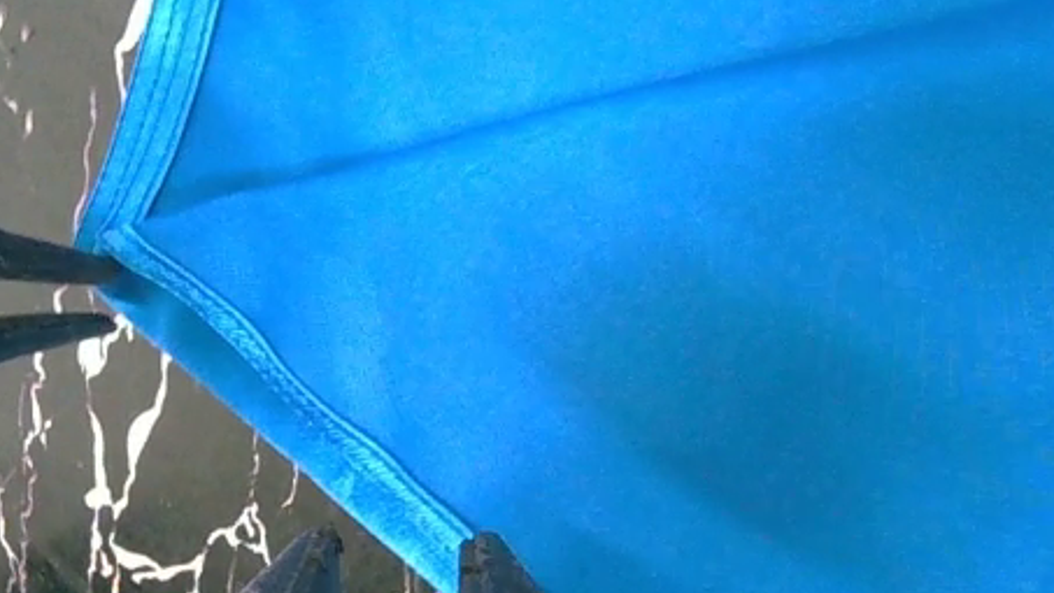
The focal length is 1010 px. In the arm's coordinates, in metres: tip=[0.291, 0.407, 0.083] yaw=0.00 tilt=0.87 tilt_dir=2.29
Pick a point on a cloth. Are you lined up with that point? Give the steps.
Cloth: at (780, 236)
Spot straight below the gripper: (594, 458)
Offset right in the image ≈ 0.033 m
Offset up in the image ≈ 0.045 m
Image right, in the arm's axes = (cos(yaw), sin(yaw)) = (cos(0.00), sin(0.00)) = (1.000, 0.000)
Image up, in the arm's axes = (-sin(yaw), cos(yaw)) = (0.000, 1.000)
Move = offset right · image right + offset up · image up = 0.033 · (1.000, 0.000) + 0.045 · (0.000, 1.000) = (0.033, 0.045) m
New position = tip + move = (0.291, 0.407) + (0.033, 0.045) = (0.324, 0.452) m
Distance to move = √(0.033² + 0.045²) = 0.056 m
Lined up (within 0.02 m)? 0.056 ≥ 0.02, so no
